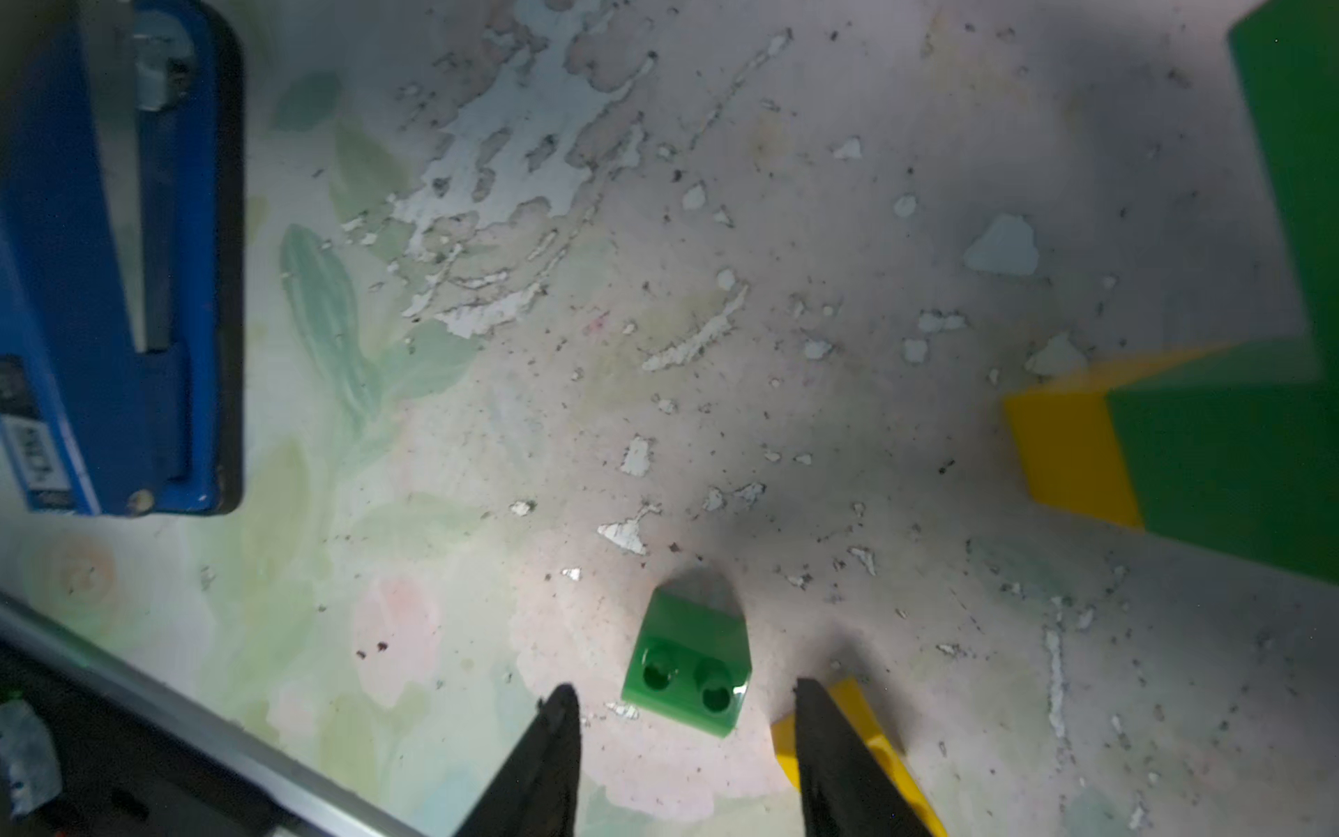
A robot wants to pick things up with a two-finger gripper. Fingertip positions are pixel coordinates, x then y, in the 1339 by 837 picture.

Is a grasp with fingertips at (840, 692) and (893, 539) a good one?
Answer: No

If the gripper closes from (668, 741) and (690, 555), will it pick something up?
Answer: Yes

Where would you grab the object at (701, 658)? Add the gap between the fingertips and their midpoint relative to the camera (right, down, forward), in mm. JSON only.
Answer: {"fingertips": [[665, 724], [711, 576]], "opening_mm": 46, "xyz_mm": [4, 63, 146]}

